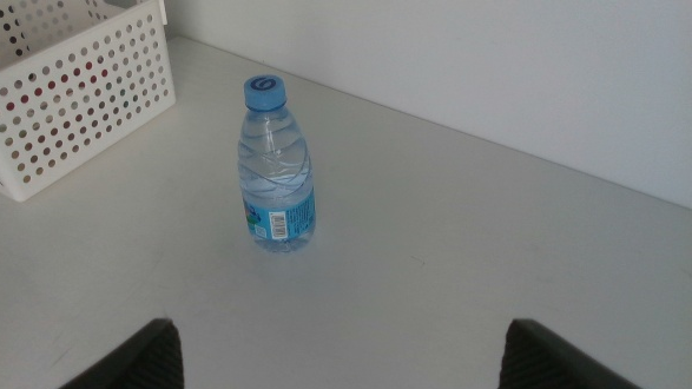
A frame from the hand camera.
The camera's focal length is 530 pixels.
required lateral move for the bottle at (277, 165) = left
fingertip plane to the bottle at (277, 165) = 12.5 inches
